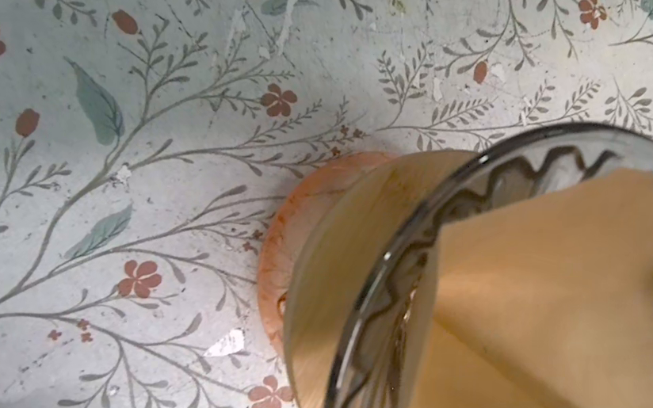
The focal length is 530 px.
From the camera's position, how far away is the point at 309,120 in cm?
24.5

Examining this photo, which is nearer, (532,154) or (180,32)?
(532,154)

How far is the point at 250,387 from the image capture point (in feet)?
0.82

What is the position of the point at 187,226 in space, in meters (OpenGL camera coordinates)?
(-0.054, -0.009, -0.237)

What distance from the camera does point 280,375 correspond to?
0.25m

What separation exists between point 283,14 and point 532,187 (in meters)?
0.16

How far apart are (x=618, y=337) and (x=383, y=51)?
0.16 metres

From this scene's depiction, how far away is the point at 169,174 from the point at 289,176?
48 mm

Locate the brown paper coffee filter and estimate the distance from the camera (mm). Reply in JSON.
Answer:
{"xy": [558, 346], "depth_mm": 145}

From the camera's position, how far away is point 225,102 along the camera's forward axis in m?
0.24

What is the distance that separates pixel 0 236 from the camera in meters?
0.22

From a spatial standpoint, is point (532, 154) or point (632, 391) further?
point (632, 391)

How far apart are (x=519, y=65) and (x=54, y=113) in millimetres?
209

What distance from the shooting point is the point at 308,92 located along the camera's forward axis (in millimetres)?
244

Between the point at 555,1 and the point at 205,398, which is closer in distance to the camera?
the point at 205,398

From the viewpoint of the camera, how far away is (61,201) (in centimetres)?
22.6

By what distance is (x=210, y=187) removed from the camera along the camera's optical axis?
238 millimetres

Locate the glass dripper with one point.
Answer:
(368, 314)

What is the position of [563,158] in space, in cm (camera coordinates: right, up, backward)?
(5.3, 0.9, -11.1)
